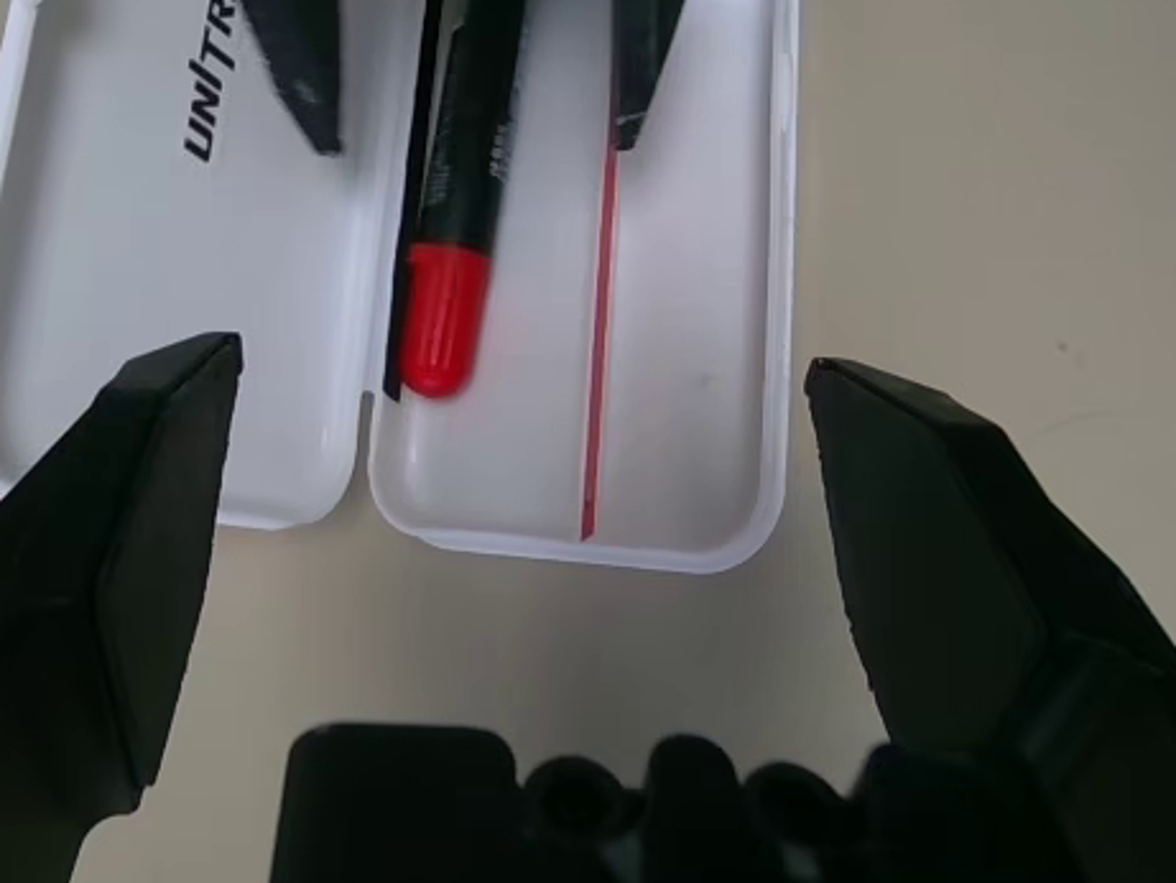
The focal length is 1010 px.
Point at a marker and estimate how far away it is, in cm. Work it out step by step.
Location: (463, 187)
Opposite edges: (435, 137), (510, 151)
Size in the image = sqrt((510 - 435)^2 + (151 - 137)^2) = 76 px
Actual size: about 1.8 cm
Distance from the camera = focal length * actual size / size in the image = 1010 * 1.8 / 76 = 23.9 cm
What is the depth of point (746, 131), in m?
0.220
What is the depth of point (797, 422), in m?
0.204
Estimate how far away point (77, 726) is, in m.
0.082
